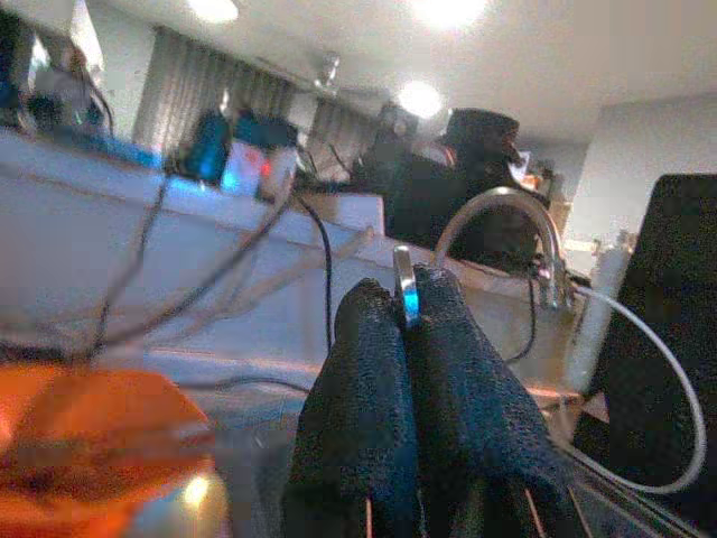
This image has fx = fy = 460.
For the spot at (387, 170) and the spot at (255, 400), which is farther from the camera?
The spot at (387, 170)
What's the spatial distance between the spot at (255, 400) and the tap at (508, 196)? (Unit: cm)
About 36.4 cm
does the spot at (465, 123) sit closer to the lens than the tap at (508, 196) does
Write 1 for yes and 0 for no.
0
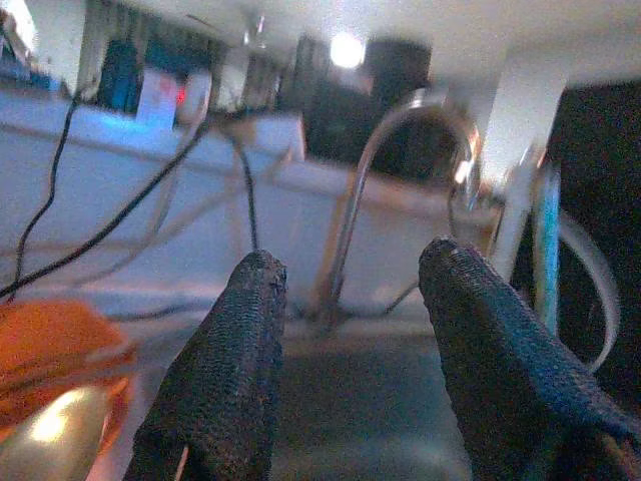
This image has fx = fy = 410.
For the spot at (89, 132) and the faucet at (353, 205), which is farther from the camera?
The faucet at (353, 205)
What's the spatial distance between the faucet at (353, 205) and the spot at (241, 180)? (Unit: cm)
About 14.7 cm
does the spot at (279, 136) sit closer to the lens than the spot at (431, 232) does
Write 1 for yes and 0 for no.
1
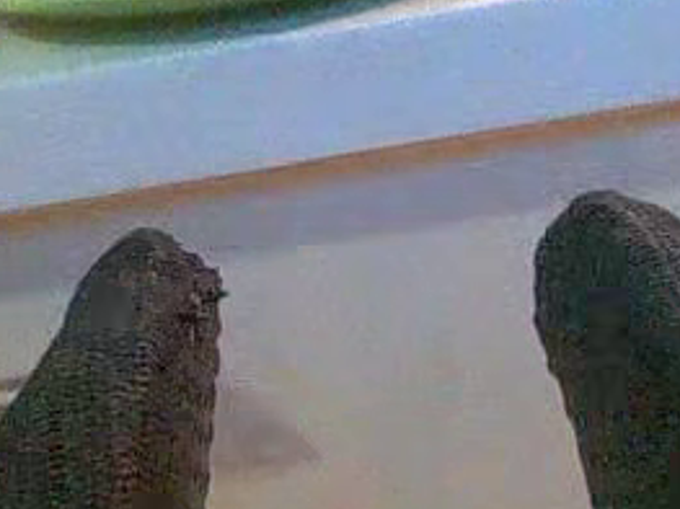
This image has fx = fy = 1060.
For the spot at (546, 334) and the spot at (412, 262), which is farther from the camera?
The spot at (412, 262)
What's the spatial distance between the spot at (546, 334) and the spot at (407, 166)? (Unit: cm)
About 15.8 cm
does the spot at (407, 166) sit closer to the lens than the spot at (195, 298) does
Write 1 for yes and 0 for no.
0
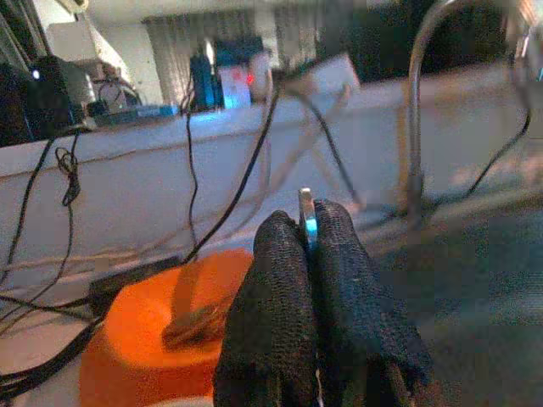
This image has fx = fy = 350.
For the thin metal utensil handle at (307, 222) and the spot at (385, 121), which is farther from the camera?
The spot at (385, 121)
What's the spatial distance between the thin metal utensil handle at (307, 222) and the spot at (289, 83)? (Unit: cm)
About 43.4 cm
